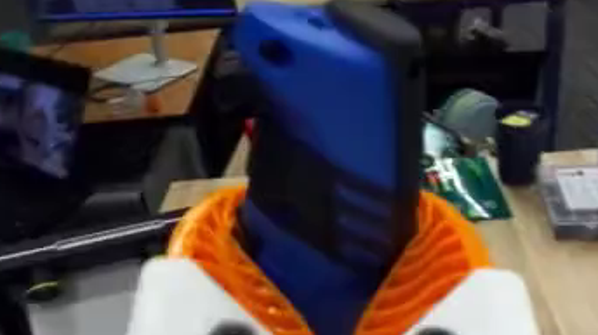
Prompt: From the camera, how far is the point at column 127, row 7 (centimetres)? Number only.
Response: 157.8

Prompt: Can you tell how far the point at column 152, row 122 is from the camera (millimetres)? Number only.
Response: 1373

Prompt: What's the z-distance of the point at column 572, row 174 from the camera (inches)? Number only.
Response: 36.5

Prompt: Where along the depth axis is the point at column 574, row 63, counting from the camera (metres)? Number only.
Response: 3.554

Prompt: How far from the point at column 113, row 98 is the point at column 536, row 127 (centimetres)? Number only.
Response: 96.3

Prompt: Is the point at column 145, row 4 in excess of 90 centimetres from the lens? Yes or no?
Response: Yes.

